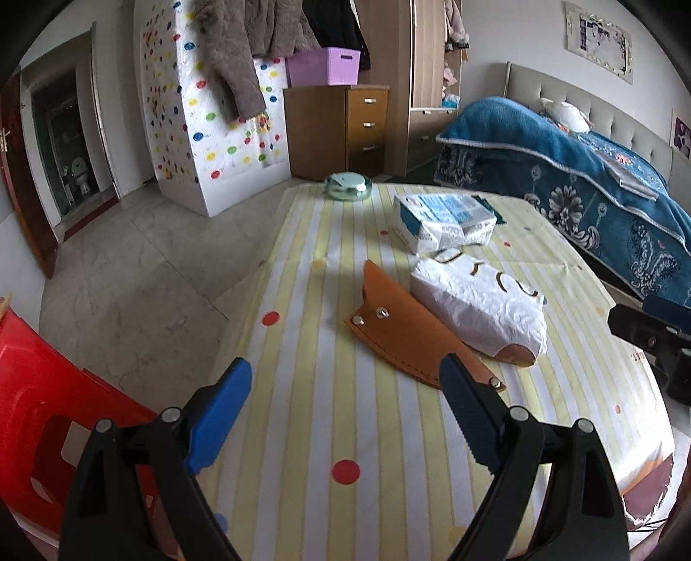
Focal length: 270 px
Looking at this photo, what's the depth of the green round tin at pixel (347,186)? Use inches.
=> That's 13.4 inches.
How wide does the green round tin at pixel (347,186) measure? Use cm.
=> Around 6.9 centimetres, I'd say.
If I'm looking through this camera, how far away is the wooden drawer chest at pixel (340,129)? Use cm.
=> It's roughly 115.0 centimetres from the lens.
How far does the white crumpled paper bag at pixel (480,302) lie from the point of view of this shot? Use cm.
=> 18.1 centimetres from the camera.
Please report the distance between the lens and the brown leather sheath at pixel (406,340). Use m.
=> 0.176 metres from the camera.
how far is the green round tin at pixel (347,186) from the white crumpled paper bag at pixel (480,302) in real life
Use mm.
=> Around 241 millimetres, point to point.
